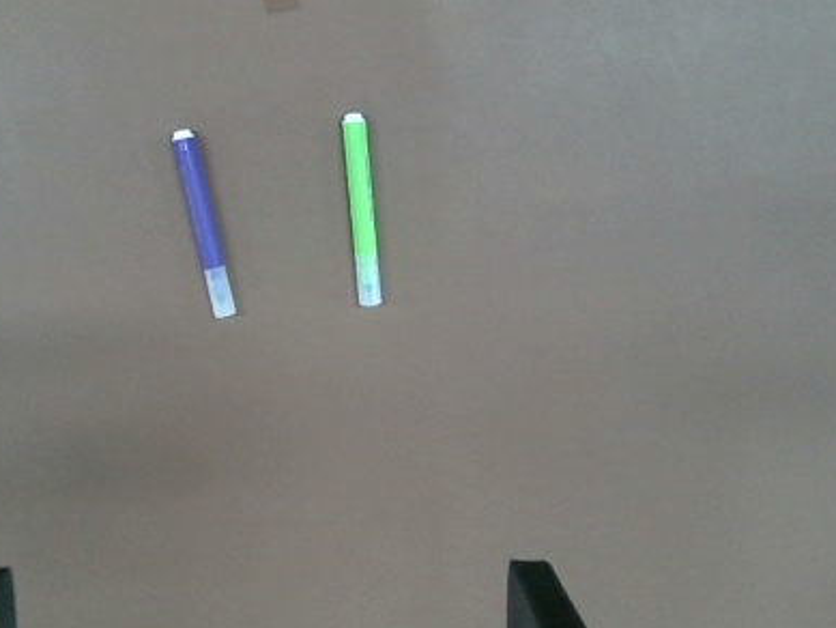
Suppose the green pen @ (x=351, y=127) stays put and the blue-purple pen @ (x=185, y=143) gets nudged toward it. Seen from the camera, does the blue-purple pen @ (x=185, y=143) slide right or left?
right

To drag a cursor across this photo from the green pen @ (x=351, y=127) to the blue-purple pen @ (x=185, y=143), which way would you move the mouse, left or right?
left

